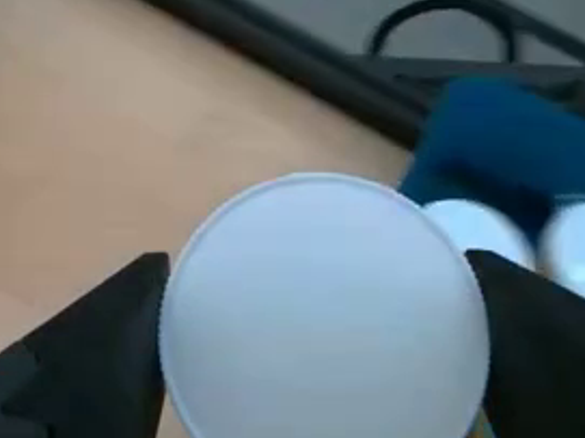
Depth estimate for the smooth round white cap seen at (327, 333), please. Use a full sentence.
Answer: From the lens, the smooth round white cap seen at (327, 333) is about 9.5 cm away.
what is distance of point (9, 389) to the camera
Use a full sentence.
Answer: Along the camera's viewing axis, point (9, 389) is 6.3 cm out.
Need the camera-distance difference: point (579, 178) minus point (132, 428). Use a full sentence.
Answer: Along the optical axis, point (579, 178) is offset behind point (132, 428) by 18.6 cm.
Answer this for the image: point (18, 372) closer to the camera than point (527, 203)?
Answer: yes
How far does point (175, 223) lie from the point of view of this shot? Use a full sentence.
Answer: Looking through the camera, point (175, 223) is about 29.4 cm away.
Is the camera more than 20 cm away from point (411, 197)?
Answer: yes
Roughly how far is point (9, 389) from the smooth round white cap seen at (327, 333) in the actual scene? Use a full sentence.
Answer: The 3D distance between point (9, 389) and the smooth round white cap seen at (327, 333) comes to 4.3 cm.
